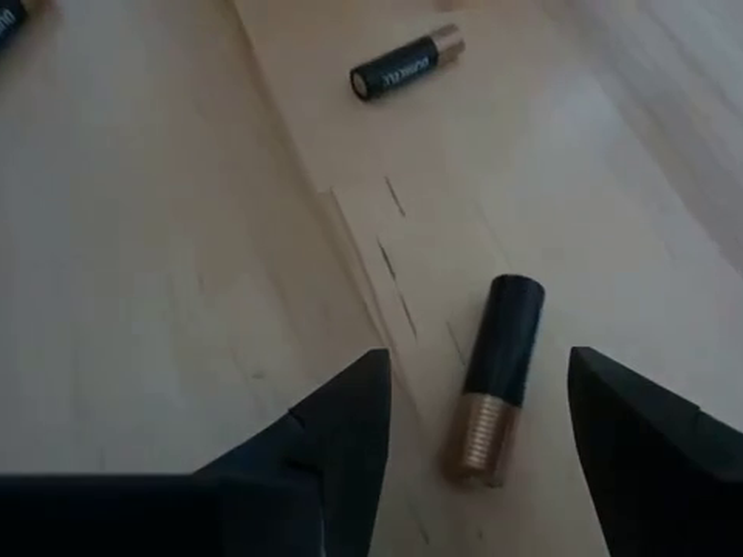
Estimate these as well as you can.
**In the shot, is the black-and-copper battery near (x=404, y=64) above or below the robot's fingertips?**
above

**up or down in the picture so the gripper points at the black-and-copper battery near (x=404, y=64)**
up

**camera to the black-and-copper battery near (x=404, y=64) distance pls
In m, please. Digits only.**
0.163

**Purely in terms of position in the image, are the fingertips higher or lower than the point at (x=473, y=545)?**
higher

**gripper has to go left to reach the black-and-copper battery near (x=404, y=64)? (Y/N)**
Y

